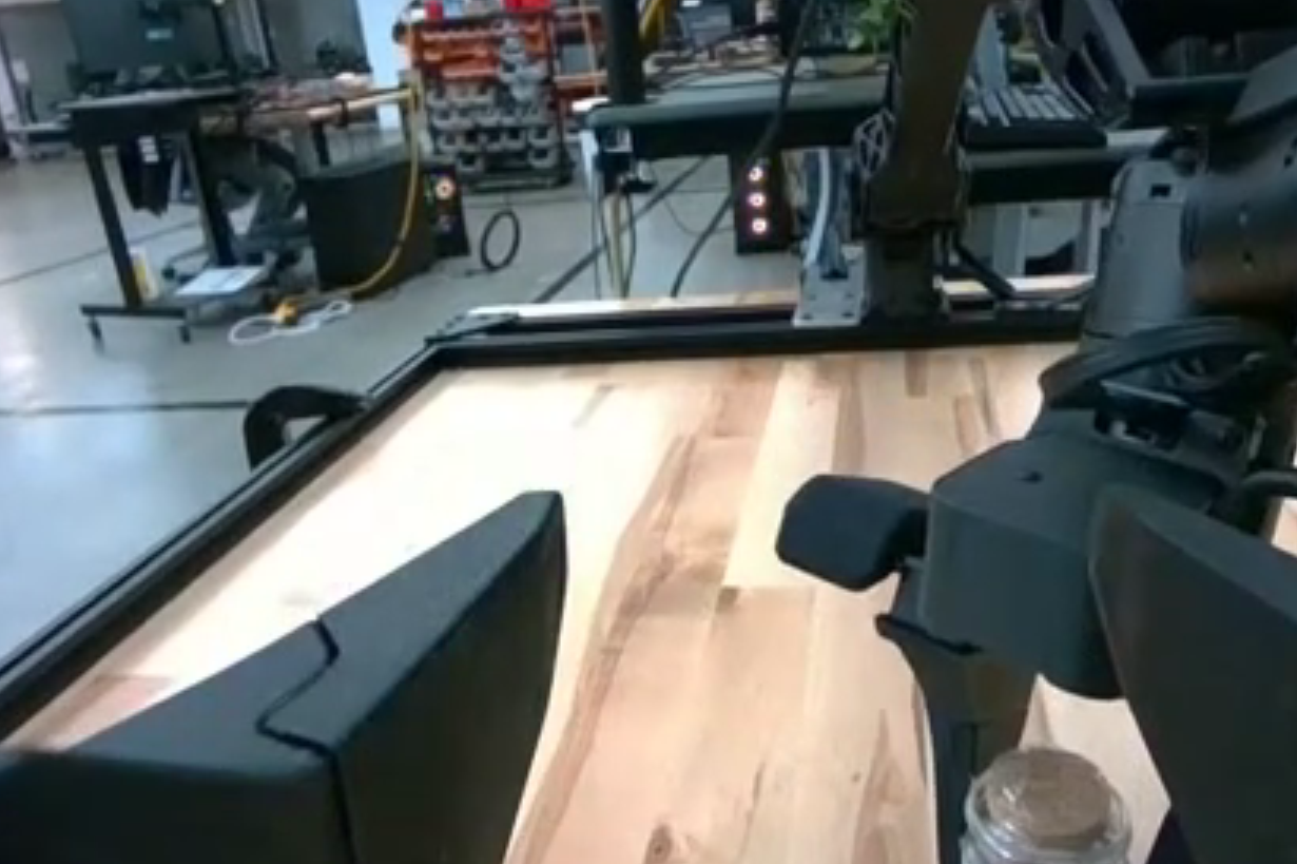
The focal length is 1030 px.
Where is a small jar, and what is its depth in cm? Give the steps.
Location: (1048, 814)
Endpoints: (966, 829), (1130, 829)
Size in pixels = 1130 − 966 = 164 px
Actual size ≈ 3.9 cm
Depth = focal length × actual size ÷ size in pixels = 1030 × 3.9 ÷ 164 = 24.5 cm
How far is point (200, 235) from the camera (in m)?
5.005
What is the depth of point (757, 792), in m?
0.343
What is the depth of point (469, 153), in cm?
516.1
